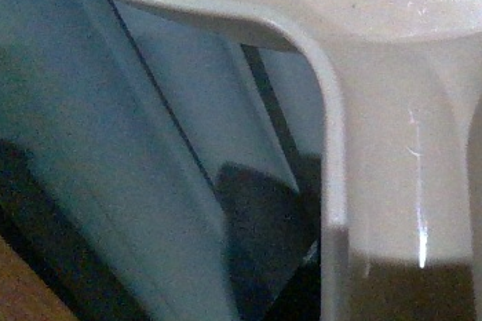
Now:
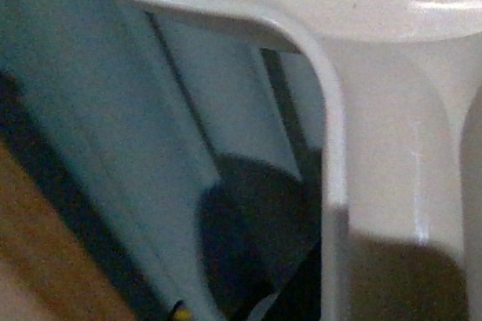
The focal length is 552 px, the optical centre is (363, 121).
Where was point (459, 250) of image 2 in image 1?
moved
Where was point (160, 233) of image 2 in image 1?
[176, 290]
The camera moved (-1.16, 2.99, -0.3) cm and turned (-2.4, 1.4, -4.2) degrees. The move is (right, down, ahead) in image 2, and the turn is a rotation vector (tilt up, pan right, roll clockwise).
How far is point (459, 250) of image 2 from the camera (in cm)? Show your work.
Match in image 1: it moved, so can't triangulate
Depth ≈ 8.8 cm
